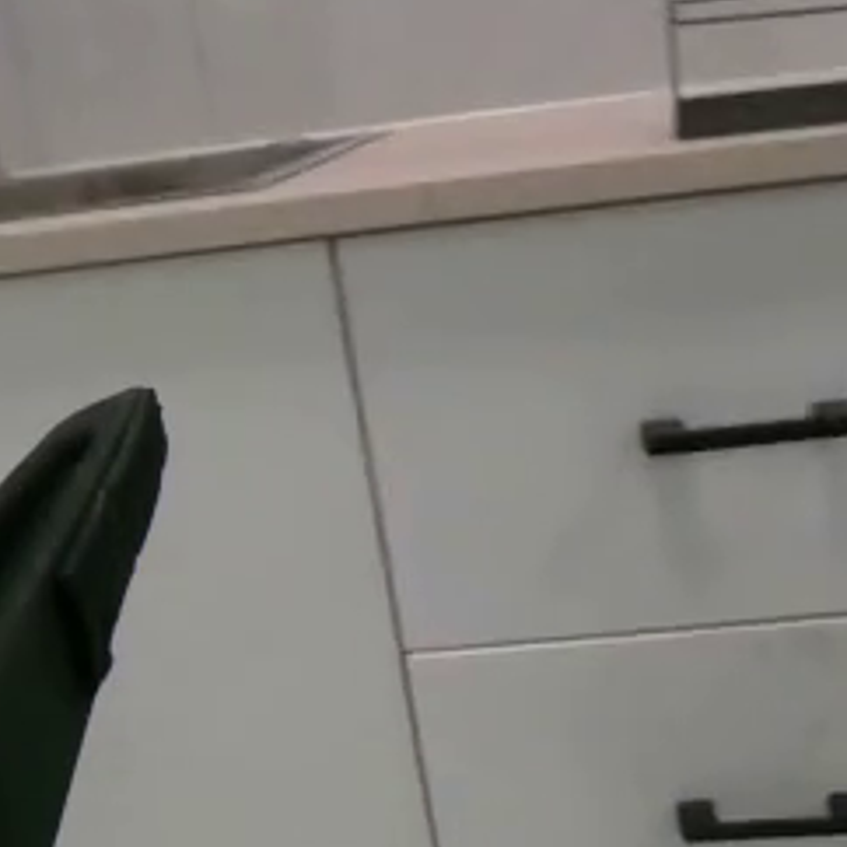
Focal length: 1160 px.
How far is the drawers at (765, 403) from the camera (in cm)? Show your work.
True size ≈ 20.7 cm
Edges: (745, 201), (787, 615)
Size in the image = √((787 − 745)² + (615 − 201)²) = 416 px
Depth = focal length × true size / size in the image = 1160 × 20.7 / 416 = 57.7 cm
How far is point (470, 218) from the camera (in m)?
0.523
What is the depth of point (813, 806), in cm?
62.2
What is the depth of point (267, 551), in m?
0.585
